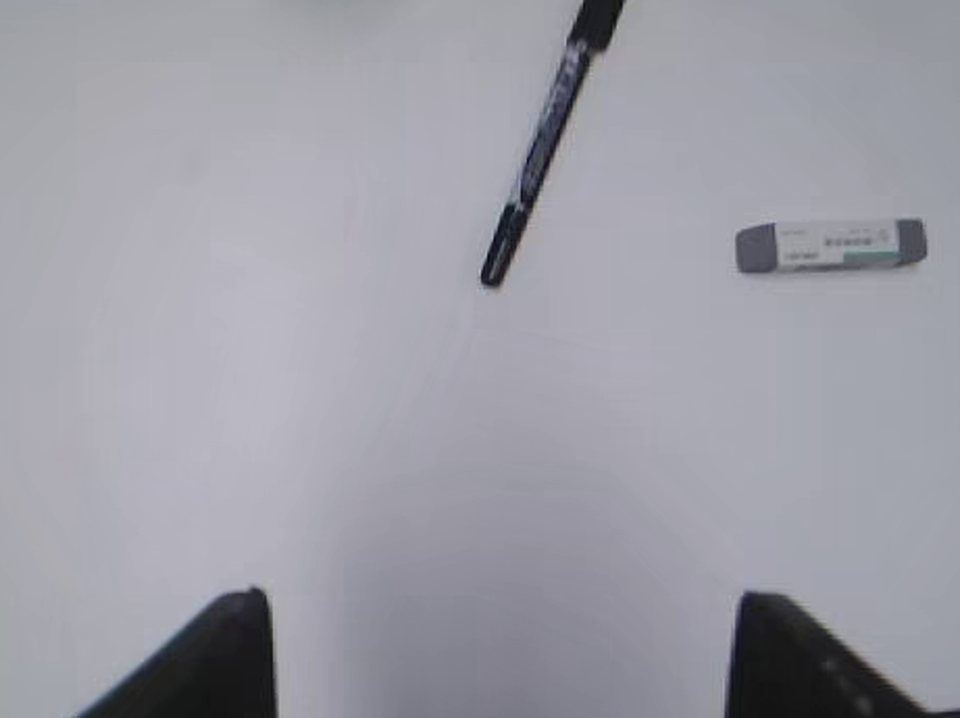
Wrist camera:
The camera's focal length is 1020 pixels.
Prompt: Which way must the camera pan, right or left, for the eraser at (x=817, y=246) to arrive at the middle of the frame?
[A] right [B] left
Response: A

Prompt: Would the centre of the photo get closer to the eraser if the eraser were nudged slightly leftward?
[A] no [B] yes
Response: B

